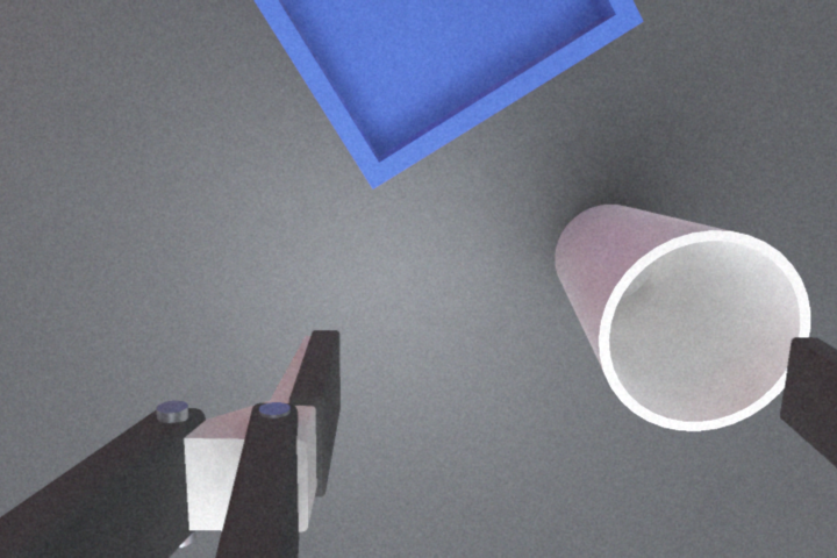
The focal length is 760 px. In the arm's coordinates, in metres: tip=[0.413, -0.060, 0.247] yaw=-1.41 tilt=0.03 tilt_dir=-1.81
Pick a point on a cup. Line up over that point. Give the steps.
Cup: at (682, 313)
Going straight down, the gripper lands at: (462, 212)
Offset right in the image ≈ 0.084 m
Offset up in the image ≈ -0.031 m
Image right, in the arm's axes = (cos(yaw), sin(yaw)) = (cos(-1.41), sin(-1.41)) = (0.160, -0.987)
Image up, in the arm's axes = (-sin(yaw), cos(yaw)) = (0.987, 0.160)
Move = offset right × image right + offset up × image up = 0.084 × (0.160, -0.987) + (-0.031) × (0.987, 0.160) = (-0.017, -0.088) m
Target = tip + move = (0.413, -0.060) + (-0.017, -0.088) = (0.396, -0.148) m
Length of the move = √((-0.017)² + (-0.088)²) = 0.090 m
Lined up before the move (within 0.02 m)? 0.090 ≥ 0.02, so no
